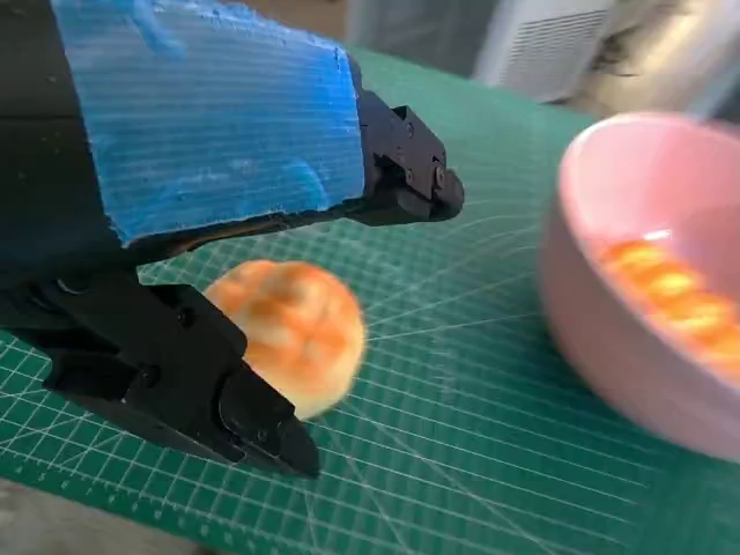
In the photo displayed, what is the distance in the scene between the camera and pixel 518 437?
216mm

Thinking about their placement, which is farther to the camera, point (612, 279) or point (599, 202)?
point (599, 202)

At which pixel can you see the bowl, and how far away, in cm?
(624, 347), 17.0 cm

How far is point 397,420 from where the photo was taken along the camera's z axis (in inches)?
8.39

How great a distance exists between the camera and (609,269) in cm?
16.8

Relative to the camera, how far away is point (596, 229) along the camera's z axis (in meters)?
0.261

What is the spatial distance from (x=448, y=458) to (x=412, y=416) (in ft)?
0.080

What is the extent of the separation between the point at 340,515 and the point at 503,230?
8.23 inches

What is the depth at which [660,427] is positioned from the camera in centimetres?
18.0

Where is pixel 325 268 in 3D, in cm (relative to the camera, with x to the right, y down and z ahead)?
(-2.5, -0.7, 26.3)

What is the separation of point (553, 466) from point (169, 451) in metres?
0.171

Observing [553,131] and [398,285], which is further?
[553,131]

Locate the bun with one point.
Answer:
(295, 335)

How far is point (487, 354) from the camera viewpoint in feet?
0.802

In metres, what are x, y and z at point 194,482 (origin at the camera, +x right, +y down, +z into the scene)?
(-0.070, 0.081, 0.181)

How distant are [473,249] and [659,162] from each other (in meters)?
0.118

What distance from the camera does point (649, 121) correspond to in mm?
248

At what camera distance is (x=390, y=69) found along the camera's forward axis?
0.427 m

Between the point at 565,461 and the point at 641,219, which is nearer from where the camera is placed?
the point at 565,461
